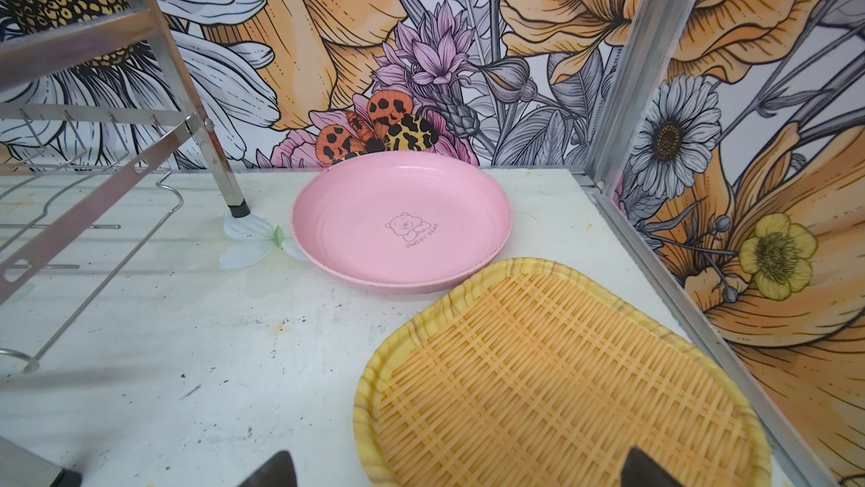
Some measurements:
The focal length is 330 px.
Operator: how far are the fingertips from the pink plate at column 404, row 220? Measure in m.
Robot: 0.26
